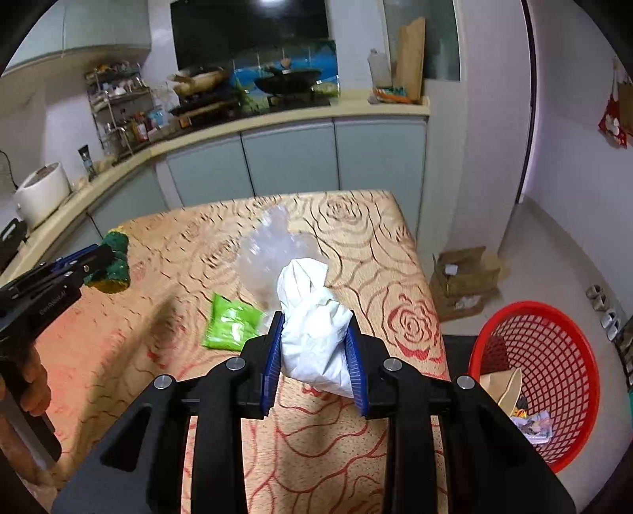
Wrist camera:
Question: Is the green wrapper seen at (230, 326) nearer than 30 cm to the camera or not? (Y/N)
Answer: Y

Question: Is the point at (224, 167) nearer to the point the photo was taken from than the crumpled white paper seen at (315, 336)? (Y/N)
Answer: N

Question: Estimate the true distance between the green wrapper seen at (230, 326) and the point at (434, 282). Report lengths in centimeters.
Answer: 91.6 cm

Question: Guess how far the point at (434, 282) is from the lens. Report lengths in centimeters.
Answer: 92.5 cm

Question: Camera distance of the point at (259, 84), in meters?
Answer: 0.863 m

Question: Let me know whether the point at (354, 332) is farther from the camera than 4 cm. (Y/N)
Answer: Y

